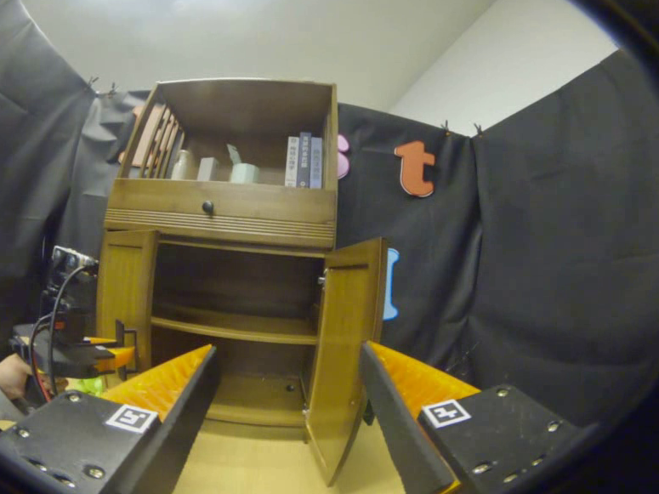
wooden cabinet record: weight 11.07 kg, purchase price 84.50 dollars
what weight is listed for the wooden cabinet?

11.07 kg

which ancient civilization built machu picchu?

the inca

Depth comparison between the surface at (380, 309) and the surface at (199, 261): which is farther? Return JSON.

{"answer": "surface at (199, 261)"}

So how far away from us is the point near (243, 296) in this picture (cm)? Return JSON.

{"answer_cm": 94.0}

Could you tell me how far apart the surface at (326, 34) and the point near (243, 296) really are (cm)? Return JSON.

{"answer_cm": 234.4}

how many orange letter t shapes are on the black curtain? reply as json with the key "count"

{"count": 1}

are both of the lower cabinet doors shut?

no, the lower cabinet doors are open.

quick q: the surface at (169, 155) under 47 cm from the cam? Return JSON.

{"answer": false}

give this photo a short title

gripper facing an open wooden cabinet

